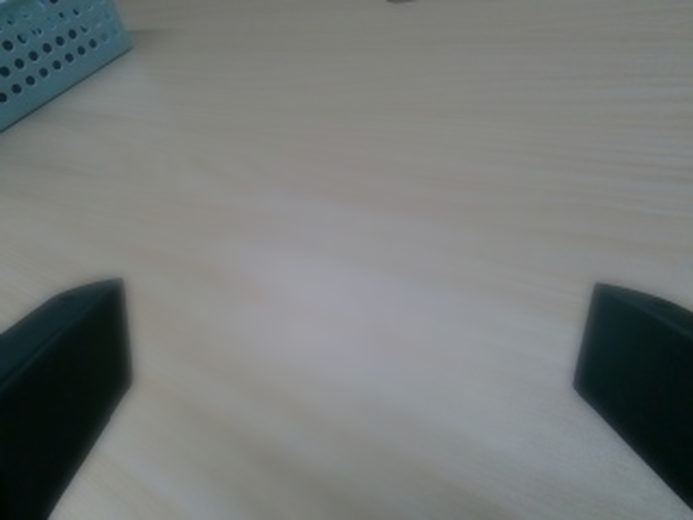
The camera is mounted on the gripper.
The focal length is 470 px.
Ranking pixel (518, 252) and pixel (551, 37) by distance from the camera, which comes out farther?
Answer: pixel (551, 37)
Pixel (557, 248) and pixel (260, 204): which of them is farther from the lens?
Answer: pixel (260, 204)
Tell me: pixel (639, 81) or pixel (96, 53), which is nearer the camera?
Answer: pixel (639, 81)
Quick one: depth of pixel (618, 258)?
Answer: around 16.3 centimetres
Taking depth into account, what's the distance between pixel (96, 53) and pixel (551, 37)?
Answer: around 39.8 centimetres
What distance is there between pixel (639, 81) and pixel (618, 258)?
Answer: around 11.9 centimetres
